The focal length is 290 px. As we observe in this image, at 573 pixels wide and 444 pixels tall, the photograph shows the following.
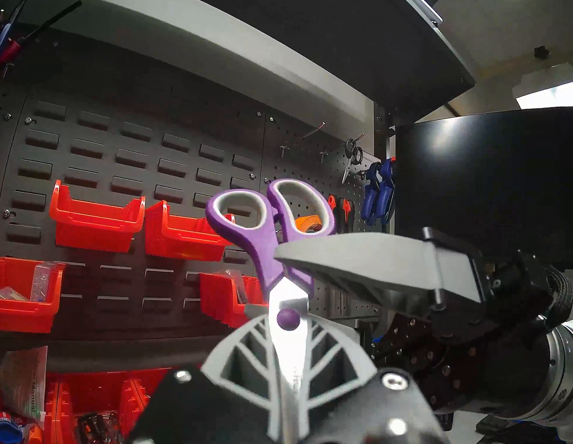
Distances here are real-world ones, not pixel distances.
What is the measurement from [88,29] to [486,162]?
940 millimetres

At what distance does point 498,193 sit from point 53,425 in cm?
85.5

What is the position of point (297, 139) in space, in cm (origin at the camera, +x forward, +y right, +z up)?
(72.7, 2.8, 20.9)

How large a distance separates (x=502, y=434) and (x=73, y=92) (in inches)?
40.77

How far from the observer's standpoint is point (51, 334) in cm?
37.9

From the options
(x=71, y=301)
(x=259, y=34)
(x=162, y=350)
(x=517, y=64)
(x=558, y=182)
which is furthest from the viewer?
(x=517, y=64)

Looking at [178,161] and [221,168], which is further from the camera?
[221,168]

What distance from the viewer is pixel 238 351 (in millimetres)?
90

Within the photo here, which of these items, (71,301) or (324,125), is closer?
(71,301)

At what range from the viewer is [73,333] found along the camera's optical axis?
39.8 centimetres

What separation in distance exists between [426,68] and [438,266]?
833 mm

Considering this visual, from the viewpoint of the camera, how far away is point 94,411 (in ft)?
1.217

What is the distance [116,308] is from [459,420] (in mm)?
786

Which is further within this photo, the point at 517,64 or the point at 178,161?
the point at 517,64

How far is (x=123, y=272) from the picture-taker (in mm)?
458

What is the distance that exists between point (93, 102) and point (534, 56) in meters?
1.385

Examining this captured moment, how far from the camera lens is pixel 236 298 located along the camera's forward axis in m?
0.420

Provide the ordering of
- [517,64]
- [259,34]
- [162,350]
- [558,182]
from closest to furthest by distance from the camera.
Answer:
[162,350]
[558,182]
[259,34]
[517,64]

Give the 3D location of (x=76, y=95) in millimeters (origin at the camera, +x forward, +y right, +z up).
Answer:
(440, -355, 219)

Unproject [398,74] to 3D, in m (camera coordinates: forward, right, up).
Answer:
(0.776, 0.313, 0.416)

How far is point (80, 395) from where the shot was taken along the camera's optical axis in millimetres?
359

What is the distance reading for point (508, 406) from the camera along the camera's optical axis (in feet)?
0.426

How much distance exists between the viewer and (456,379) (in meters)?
0.129
